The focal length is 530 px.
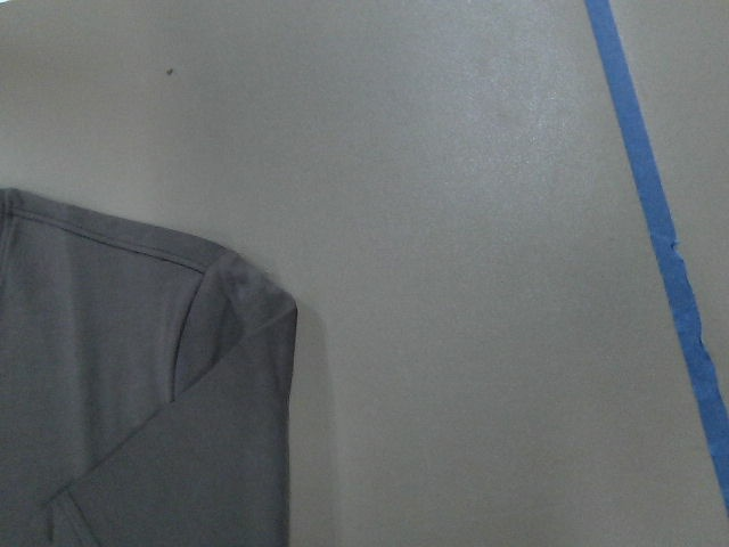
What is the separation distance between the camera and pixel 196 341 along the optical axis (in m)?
0.255

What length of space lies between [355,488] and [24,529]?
0.168m

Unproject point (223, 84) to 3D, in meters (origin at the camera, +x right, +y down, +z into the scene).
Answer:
(-0.076, -0.099, 0.280)

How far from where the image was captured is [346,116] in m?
0.262

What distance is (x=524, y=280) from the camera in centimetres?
23.1

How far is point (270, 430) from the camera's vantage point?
242 millimetres

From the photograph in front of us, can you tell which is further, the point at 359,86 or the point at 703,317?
the point at 359,86

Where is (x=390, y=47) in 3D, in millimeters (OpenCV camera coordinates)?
(12, -113, 264)

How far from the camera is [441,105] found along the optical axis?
254mm

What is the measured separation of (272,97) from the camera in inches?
10.74

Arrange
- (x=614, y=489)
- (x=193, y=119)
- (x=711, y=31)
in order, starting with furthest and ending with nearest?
(x=193, y=119), (x=711, y=31), (x=614, y=489)

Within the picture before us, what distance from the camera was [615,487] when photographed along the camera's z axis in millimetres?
210

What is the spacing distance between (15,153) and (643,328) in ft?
1.109

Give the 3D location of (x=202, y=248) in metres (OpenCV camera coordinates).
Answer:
(-0.082, -0.011, 0.264)

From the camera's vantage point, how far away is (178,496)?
24.4cm

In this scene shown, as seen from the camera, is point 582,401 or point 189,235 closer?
point 582,401

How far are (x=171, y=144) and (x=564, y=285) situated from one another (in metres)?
0.210

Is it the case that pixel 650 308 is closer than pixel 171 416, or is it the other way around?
pixel 650 308

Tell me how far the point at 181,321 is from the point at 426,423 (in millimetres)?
128

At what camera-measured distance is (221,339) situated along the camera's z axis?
0.828ft

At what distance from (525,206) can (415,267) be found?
0.056 meters

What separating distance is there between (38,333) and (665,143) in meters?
0.318

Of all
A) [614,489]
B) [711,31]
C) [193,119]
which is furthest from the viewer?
[193,119]
